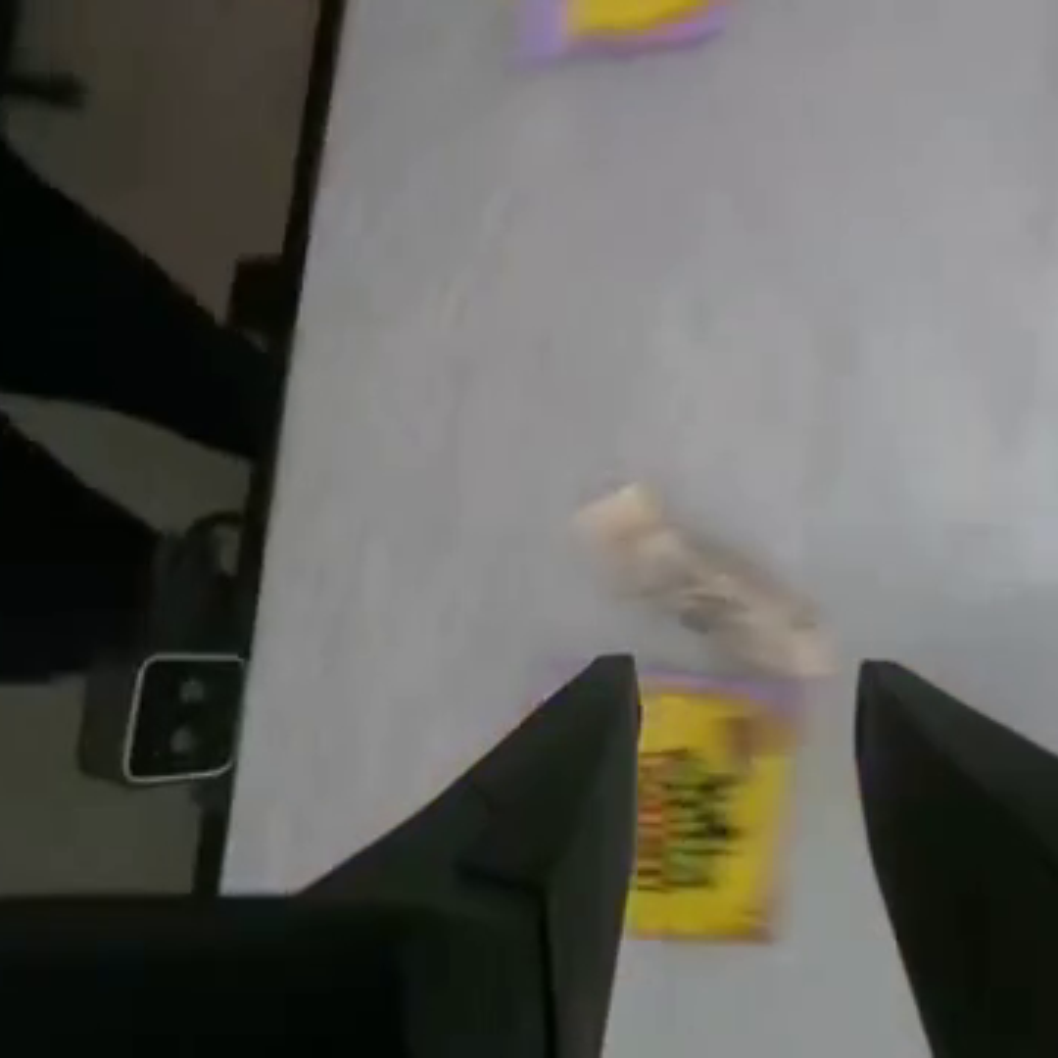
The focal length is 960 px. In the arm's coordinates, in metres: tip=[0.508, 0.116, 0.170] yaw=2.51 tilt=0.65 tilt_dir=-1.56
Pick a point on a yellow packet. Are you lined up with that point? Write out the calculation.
Yellow packet: pixel (706, 809)
Going straight down, the gripper lands at: (953, 679)
Gap right in the image ≈ -0.067 m
Gap up in the image ≈ -0.037 m
Image right, in the arm's axes = (cos(yaw), sin(yaw)) = (cos(2.51), sin(2.51)) = (-0.807, 0.590)
Image up, in the arm's axes = (-sin(yaw), cos(yaw)) = (-0.590, -0.807)
Move = gap right × image right + gap up × image up = -0.067 × (-0.807, 0.590) + (-0.037) × (-0.590, -0.807) = (0.076, -0.010) m
Goal = tip + move = (0.508, 0.116) + (0.076, -0.010) = (0.584, 0.106) m
Distance to move = √(0.076² + (-0.010)²) = 0.077 m
Lined up (within 0.02 m)? 0.077 ≥ 0.02, so no
